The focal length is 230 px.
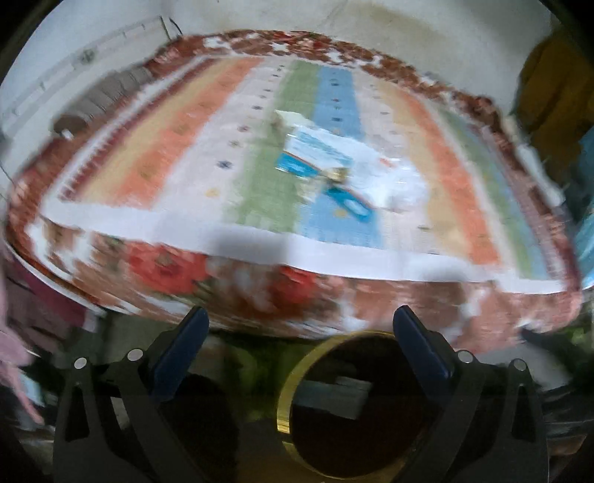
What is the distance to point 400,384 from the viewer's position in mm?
371

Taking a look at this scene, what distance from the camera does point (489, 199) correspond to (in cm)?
45.4

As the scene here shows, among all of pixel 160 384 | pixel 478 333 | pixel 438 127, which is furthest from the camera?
pixel 438 127

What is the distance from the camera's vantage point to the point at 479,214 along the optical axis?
410mm

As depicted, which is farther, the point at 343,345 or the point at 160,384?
the point at 343,345

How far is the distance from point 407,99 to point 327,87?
343 millimetres

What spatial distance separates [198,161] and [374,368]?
551mm

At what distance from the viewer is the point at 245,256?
10.71 inches

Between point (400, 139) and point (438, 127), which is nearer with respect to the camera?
point (400, 139)

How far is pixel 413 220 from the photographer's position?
34.7 cm

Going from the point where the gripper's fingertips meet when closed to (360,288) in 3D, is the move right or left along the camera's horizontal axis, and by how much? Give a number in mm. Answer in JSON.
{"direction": "right", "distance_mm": 77}

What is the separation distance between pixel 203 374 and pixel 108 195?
0.408 meters

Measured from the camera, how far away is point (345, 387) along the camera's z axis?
0.455 metres

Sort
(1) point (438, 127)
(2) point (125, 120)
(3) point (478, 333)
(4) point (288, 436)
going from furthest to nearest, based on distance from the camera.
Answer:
(1) point (438, 127) > (2) point (125, 120) > (3) point (478, 333) > (4) point (288, 436)

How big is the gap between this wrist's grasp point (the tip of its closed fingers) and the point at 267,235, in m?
0.172

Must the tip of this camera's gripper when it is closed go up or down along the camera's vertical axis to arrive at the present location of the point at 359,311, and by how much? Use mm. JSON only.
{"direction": "down", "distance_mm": 49}

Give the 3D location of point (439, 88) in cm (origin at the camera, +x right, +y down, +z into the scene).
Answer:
(69.2, -78.4, 77.9)

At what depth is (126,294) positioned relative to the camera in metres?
0.302

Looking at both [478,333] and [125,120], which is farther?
[125,120]

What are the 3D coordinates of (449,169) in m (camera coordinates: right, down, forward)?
(0.380, -0.194, 0.469)

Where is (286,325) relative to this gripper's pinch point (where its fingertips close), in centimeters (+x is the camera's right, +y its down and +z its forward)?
(-1.9, 7.3, 16.3)

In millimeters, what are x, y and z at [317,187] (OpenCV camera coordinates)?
(24, -85, 325)

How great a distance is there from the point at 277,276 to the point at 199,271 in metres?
0.097

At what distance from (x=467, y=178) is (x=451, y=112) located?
582 millimetres

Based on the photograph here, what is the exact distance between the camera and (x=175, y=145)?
1.175 feet

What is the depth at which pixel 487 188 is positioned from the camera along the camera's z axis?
18.80 inches

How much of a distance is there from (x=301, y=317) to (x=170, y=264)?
18.1 cm
